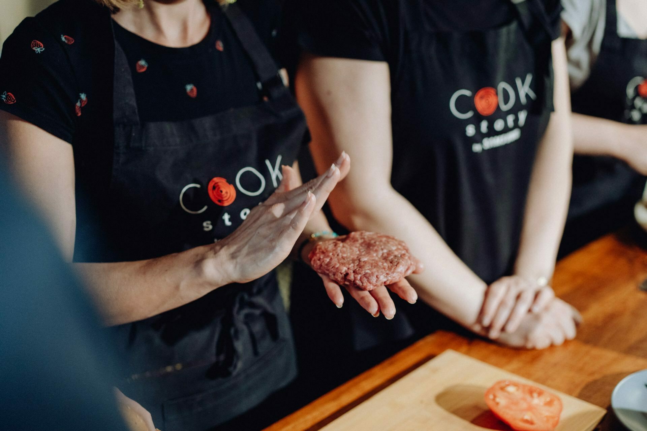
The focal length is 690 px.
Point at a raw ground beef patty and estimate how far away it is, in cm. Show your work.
Position in the image: (362, 260)
Edge pixels: (308, 256), (414, 262)
Size in the image = sqrt((414 - 308)^2 + (262 - 256)^2) = 106 px
Actual size: about 12.0 cm
Distance = focal length * actual size / size in the image = 690 * 12.0 / 106 = 78.1 cm
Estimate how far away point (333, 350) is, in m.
1.107
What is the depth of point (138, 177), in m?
0.807
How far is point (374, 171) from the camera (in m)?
0.960
